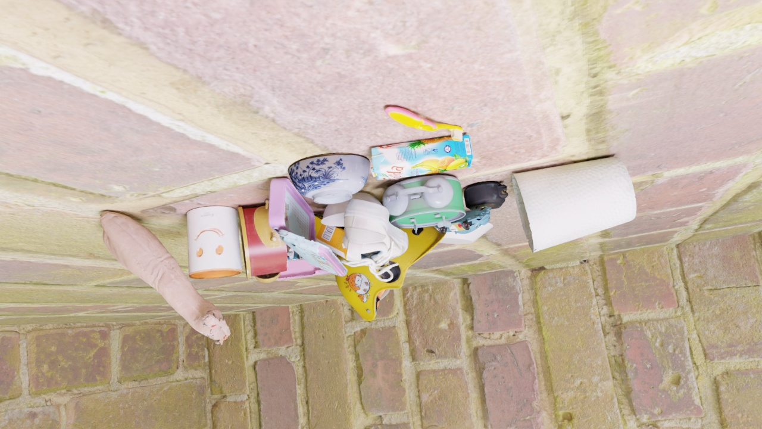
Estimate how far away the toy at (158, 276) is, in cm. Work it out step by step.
Edge pixels: (101, 213), (227, 339)
Physical size ≈ 27.9 cm
Size in the image = √((227 − 101)² + (339 − 213)²) = 178 px
Focal length ≈ 550 px
Depth = focal length × physical size ÷ size in the image = 550 × 27.9 ÷ 178 = 86.2 cm
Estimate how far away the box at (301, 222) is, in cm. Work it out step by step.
Edge pixels: (283, 177), (303, 277)
Physical size ≈ 15.5 cm
Size in the image = √((303 − 283)² + (277 − 177)²) = 102 px
Depth = focal length × physical size ÷ size in the image = 550 × 15.5 ÷ 102 = 83.6 cm
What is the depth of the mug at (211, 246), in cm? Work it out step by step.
Edge pixels: (214, 206), (214, 278)
Physical size ≈ 11.7 cm
Size in the image = 278 − 206 = 72 px
Depth = focal length × physical size ÷ size in the image = 550 × 11.7 ÷ 72 = 89.4 cm
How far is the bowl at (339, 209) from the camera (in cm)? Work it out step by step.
Edge pixels: (322, 223), (371, 194)
Physical size ≈ 9.3 cm
Size in the image = √((371 − 322)² + (223 − 194)²) = 57 px
Depth = focal length × physical size ÷ size in the image = 550 × 9.3 ÷ 57 = 89.7 cm
